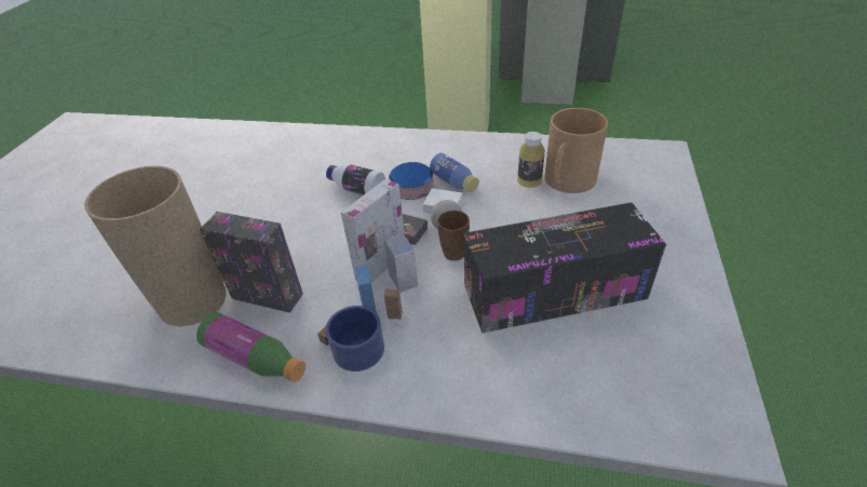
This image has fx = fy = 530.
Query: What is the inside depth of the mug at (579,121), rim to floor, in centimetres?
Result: about 12 cm
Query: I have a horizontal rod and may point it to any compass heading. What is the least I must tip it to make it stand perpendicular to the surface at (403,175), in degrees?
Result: about 90 degrees
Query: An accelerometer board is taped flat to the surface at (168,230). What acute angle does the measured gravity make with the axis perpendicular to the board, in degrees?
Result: about 89 degrees
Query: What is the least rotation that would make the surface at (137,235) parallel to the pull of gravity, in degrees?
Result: about 1 degree
